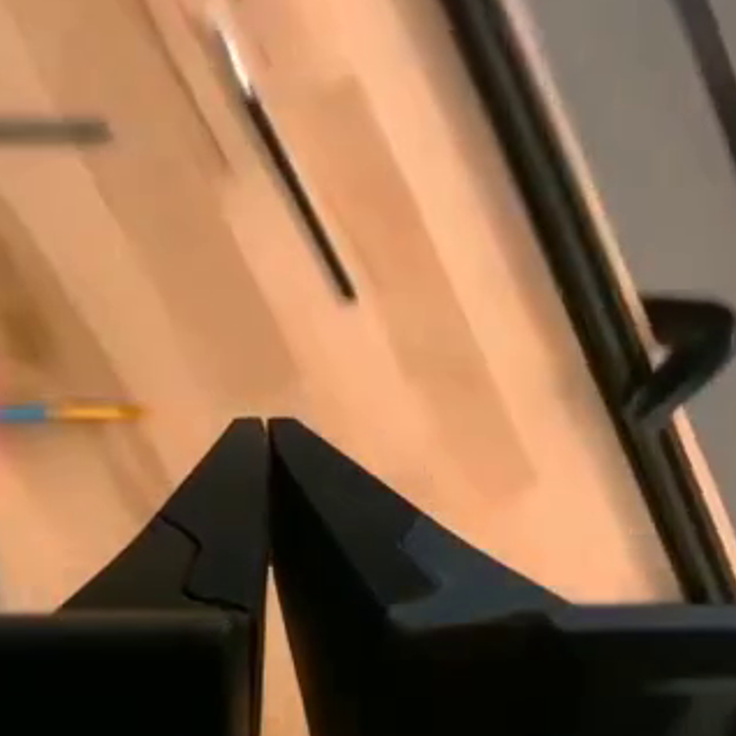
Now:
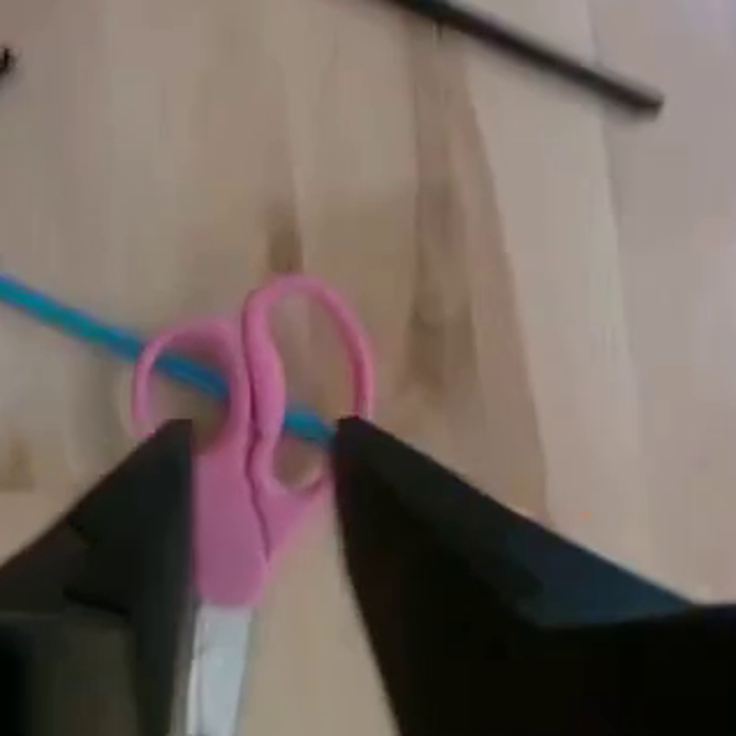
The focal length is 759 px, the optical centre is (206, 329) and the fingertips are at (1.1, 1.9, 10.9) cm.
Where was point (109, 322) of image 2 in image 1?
out of view
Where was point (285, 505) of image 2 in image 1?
out of view
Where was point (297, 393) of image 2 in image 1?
out of view
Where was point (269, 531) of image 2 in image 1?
out of view
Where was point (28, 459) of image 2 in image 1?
out of view
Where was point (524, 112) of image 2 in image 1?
[24, 168]
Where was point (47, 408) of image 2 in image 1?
out of view
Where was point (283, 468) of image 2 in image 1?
out of view
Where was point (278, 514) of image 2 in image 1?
out of view
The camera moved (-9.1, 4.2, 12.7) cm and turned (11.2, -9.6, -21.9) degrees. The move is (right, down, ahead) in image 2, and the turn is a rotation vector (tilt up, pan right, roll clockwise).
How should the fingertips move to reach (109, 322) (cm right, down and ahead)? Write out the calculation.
Same point in image 1: out of view, so can't triangulate
Depth: about 18.7 cm
Right of the camera = (x - centre x) * depth / focal length = (109 - 206) * 18.7 / 759 = -2.4 cm
Down from the camera = (y - centre y) * depth / focal length = (322 - 329) * 18.7 / 759 = -0.2 cm
From the fingertips = (right, down, depth) - fingertips = (-2.4, -0.2, 18.7) - (1.1, 1.9, 10.9) = (-3.5, -2.1, 7.8) cm
Would closing now pinch that exact spot? no
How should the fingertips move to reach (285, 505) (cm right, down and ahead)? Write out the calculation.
Same point in image 1: out of view, so can't triangulate
Depth: about 18.2 cm
Right of the camera = (x - centre x) * depth / focal length = (285 - 206) * 18.2 / 759 = 1.9 cm
Down from the camera = (y - centre y) * depth / focal length = (505 - 329) * 18.2 / 759 = 4.2 cm
From the fingertips = (right, down, depth) - fingertips = (1.9, 4.2, 18.2) - (1.1, 1.9, 10.9) = (0.8, 2.3, 7.3) cm
Would closing now pinch that exact spot? no
